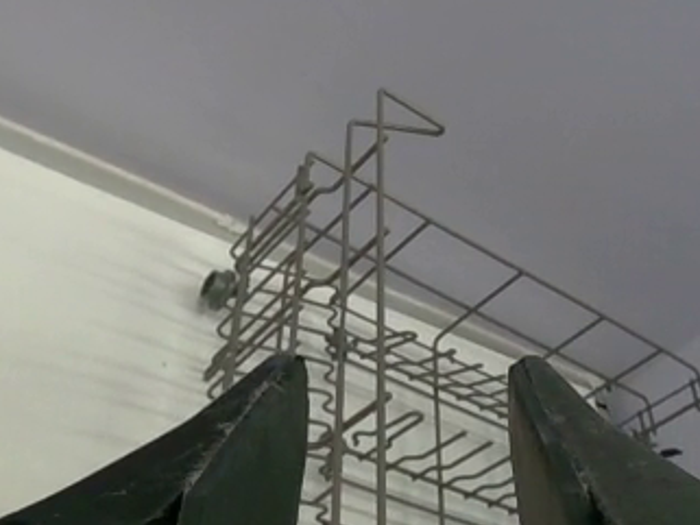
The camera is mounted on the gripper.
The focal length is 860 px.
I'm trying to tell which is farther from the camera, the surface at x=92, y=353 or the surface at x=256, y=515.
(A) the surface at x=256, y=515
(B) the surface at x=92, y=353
B
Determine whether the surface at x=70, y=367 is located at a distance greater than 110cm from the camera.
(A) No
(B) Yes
A
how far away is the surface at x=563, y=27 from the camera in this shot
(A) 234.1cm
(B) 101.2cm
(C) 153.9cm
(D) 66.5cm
D
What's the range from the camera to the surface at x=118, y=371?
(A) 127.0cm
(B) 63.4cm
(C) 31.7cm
B
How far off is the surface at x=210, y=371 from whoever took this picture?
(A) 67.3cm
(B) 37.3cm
A
